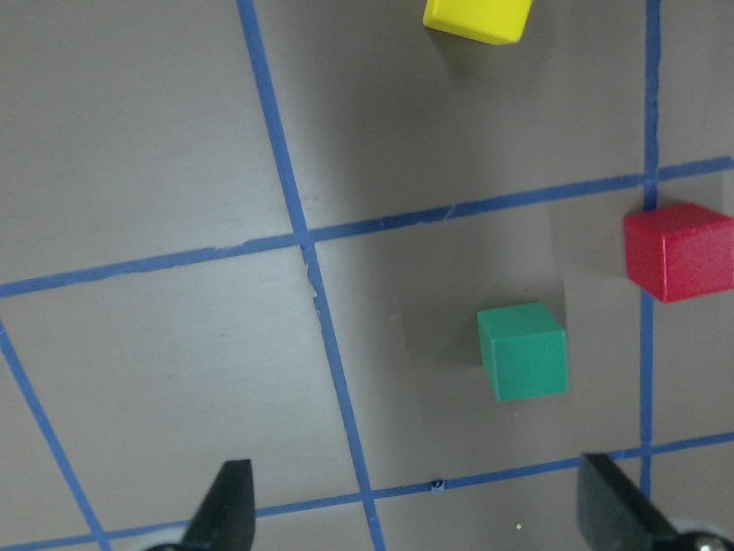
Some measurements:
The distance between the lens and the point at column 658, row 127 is 13.8 inches.
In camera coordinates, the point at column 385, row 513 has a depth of 18.5 inches.
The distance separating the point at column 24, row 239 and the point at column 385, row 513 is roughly 14.2 inches.
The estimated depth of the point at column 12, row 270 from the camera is 14.8 inches.
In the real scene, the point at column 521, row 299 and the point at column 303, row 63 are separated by 8.8 inches, point to point.
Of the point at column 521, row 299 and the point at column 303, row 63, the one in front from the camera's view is the point at column 303, row 63.
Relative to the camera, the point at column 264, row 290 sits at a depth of 15.2 inches.
